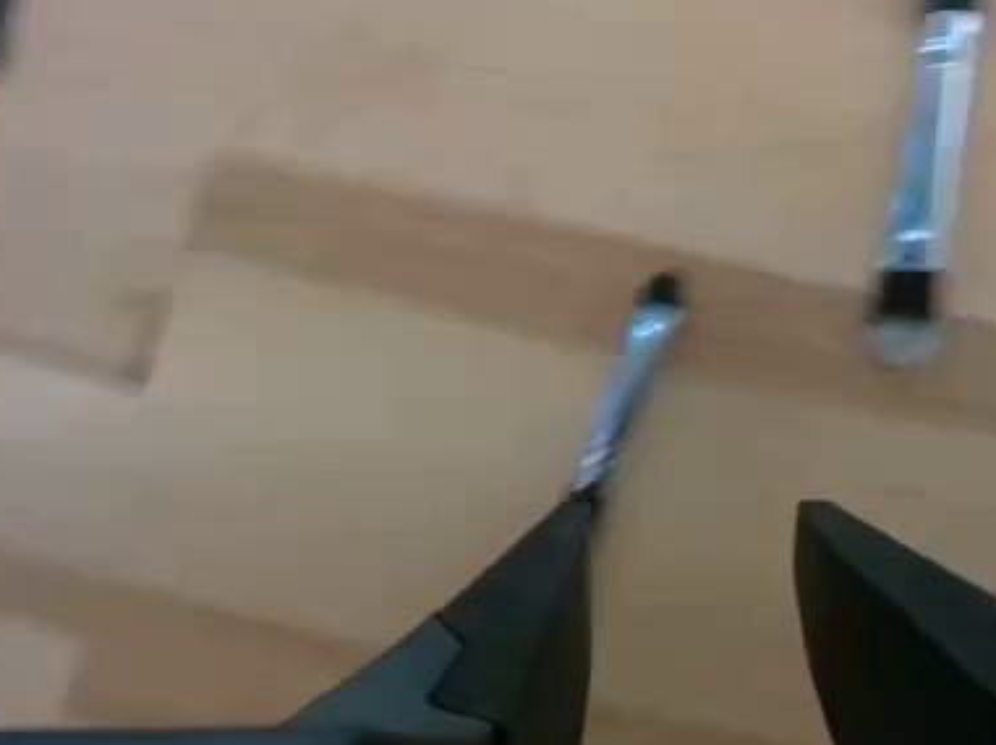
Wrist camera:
What do the fingertips have to move, sideways, up/down and forward/back, to reach the thin brush @ (626, 396)?
=> 1.1 cm to the left; 0.7 cm up; 3.6 cm forward
